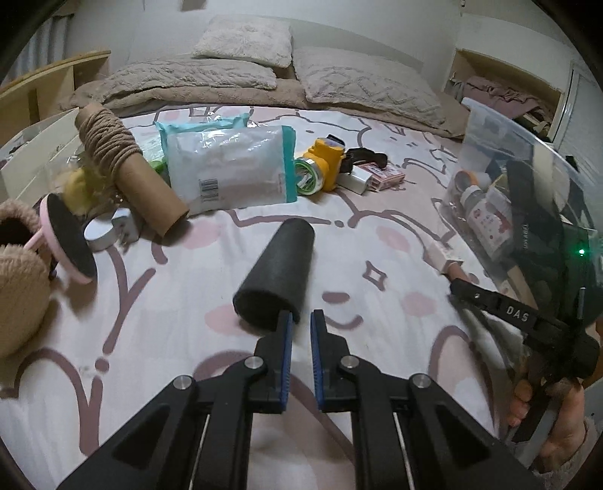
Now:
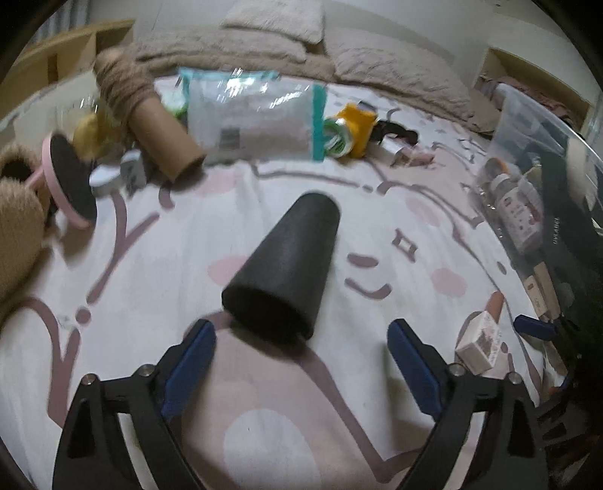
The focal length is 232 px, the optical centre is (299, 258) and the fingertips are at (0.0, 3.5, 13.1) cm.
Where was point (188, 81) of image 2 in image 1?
[165, 134]
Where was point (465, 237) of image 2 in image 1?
[435, 256]
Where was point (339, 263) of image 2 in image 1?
[315, 302]
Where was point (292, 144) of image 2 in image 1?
[267, 189]
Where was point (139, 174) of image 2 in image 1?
[131, 230]
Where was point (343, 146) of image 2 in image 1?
[314, 184]
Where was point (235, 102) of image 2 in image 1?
[211, 154]
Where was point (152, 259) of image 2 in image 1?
[156, 312]
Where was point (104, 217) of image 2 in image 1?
[104, 272]
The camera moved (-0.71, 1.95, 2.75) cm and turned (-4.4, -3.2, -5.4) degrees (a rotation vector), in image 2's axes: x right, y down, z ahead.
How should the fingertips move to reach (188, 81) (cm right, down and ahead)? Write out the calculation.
In image 1: (165, 134)
Lens distortion: too large to triangulate
Depth ≈ 16.3 cm
Right of the camera ≈ -11.3 cm
Down from the camera ≈ -18.0 cm
Offset = (right, down, depth) − fingertips = (-11.3, -18.0, 16.3) − (0.0, 3.5, 13.1) = (-11.3, -21.5, 3.2) cm
If I closed now, would that point be between the fingertips? no
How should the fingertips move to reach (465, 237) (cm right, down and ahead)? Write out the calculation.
In image 1: (435, 256)
Lens distortion: too large to triangulate
Depth ≈ 21.8 cm
Right of the camera ≈ 19.3 cm
Down from the camera ≈ -2.5 cm
Offset = (right, down, depth) − fingertips = (19.3, -2.5, 21.8) − (0.0, 3.5, 13.1) = (19.3, -6.0, 8.7) cm
If I closed now, would that point be between the fingertips? no
